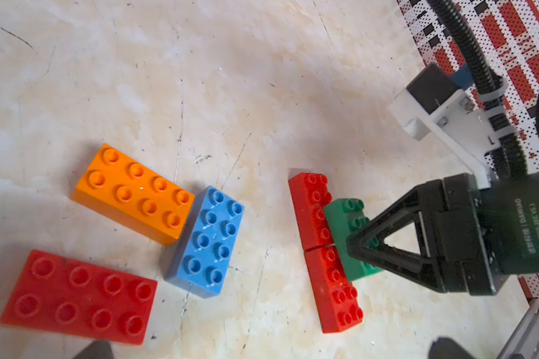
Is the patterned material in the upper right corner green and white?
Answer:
No, the patterned material in the upper right corner is red and white.
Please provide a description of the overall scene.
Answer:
Several coloured toy bricks, in red, orange, blue and green, lie on a pale, marked surface. A black robotic gripper reaches in from the right towards the green brick. A red and white patterned material is visible in the upper right corner.
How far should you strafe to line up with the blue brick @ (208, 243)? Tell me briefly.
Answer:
Approximately 38mm to the left.
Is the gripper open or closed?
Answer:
This is unclear from this view.
